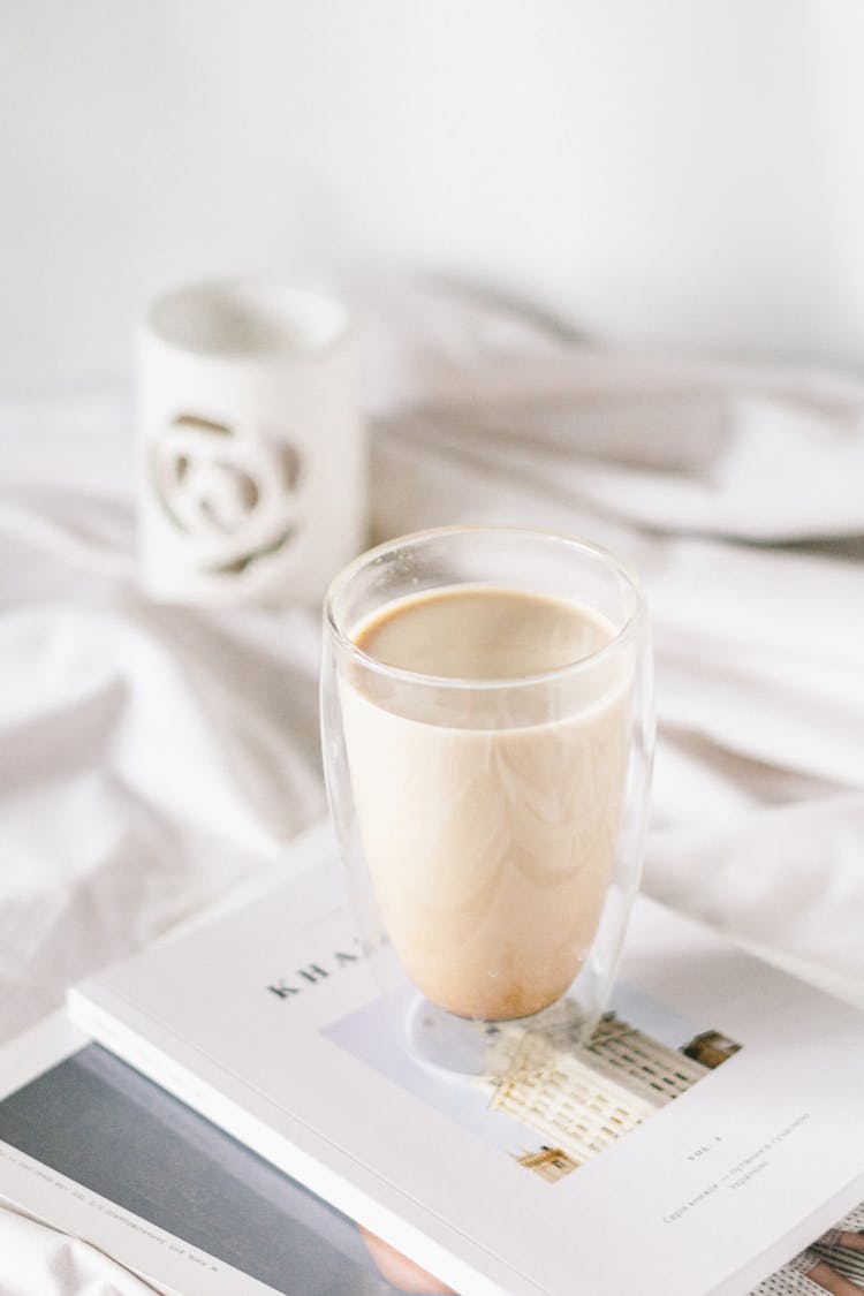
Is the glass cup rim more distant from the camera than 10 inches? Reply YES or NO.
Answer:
YES
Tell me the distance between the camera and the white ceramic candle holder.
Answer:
The camera is 34 inches from the white ceramic candle holder.
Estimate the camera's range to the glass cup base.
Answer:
28 inches or so.
